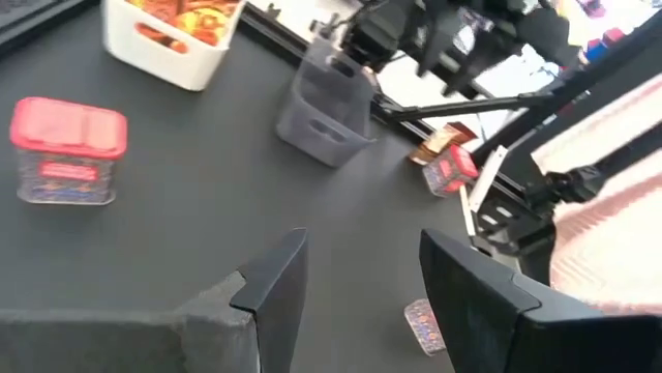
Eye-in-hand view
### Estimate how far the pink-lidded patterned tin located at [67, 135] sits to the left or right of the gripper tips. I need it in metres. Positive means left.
+0.209

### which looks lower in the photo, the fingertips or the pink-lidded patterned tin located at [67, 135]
the fingertips

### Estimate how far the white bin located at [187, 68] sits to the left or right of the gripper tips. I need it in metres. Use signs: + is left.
+0.194

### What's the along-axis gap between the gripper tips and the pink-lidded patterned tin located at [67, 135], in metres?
0.149

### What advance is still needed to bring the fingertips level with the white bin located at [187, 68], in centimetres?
34.7

